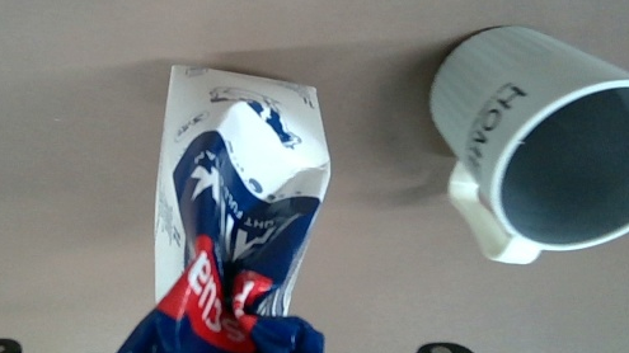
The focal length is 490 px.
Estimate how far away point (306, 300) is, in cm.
36.3
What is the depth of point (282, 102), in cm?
20.1
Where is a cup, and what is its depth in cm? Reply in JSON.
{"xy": [552, 130], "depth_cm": 26.6}
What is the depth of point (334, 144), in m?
0.301
